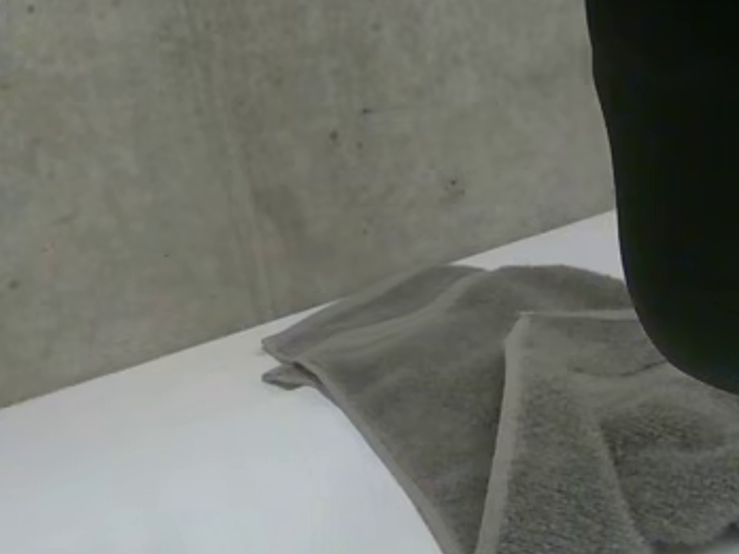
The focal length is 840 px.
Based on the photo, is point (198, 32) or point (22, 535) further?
point (198, 32)

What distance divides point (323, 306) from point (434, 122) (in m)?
0.208

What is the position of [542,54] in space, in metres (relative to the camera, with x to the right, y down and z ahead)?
(0.174, -0.226, 0.844)

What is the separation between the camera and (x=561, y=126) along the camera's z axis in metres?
0.869

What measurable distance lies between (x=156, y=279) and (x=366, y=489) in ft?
1.137

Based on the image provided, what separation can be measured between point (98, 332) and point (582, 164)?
0.518m

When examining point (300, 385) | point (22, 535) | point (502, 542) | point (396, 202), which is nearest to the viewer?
point (502, 542)

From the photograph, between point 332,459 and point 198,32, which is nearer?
point 332,459

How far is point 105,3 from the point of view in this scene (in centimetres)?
66.2

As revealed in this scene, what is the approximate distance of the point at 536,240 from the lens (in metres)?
0.854

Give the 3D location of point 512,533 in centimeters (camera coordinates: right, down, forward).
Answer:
(5.7, 10.3, 35.1)

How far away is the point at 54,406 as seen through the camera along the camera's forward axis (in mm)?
674

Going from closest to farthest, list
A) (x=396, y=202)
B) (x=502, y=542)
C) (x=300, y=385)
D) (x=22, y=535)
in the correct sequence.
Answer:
(x=502, y=542), (x=22, y=535), (x=300, y=385), (x=396, y=202)

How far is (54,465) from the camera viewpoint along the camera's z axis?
1.825 ft

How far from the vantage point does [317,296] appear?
79.3cm

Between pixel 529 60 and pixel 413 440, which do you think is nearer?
pixel 413 440

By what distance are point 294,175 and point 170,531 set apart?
0.390 m

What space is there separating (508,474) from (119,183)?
0.464 m

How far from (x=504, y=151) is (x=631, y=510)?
54.3 centimetres

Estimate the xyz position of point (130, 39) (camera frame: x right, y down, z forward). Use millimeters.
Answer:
(-202, -201, 676)

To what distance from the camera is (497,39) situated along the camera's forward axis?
2.689 ft

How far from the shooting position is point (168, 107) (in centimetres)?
70.1

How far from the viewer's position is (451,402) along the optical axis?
500mm
